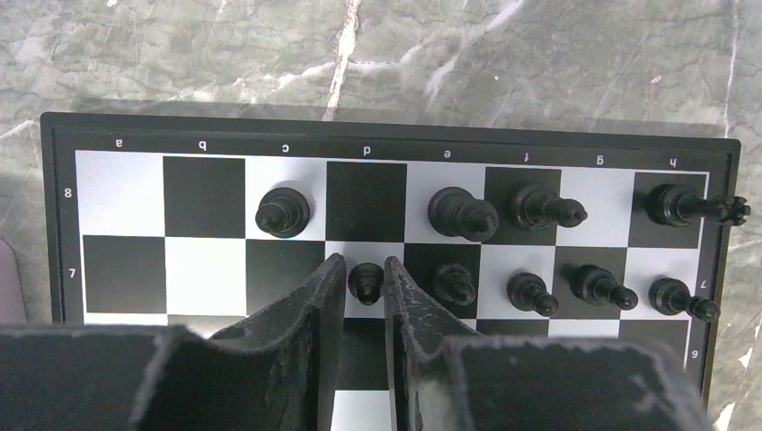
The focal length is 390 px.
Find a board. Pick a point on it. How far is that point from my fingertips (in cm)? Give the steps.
Where the fingertips would meet: pixel (363, 263), depth ~ 14.9 cm
Board: pixel (165, 259), depth ~ 15.4 cm
Forward = object depth - fingertip depth = 15.4 - 14.9 = 0.5 cm
Right of the fingertips ~ -7.9 cm
Down from the fingertips ~ -0.1 cm
Total distance = sqrt(forward**2 + right**2 + down**2) = sqrt(0.5**2 + (-7.9)**2 + (-0.1)**2) = 7.9 cm
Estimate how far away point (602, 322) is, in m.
0.166
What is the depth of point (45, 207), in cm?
15.0
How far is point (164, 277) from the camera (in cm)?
15.4
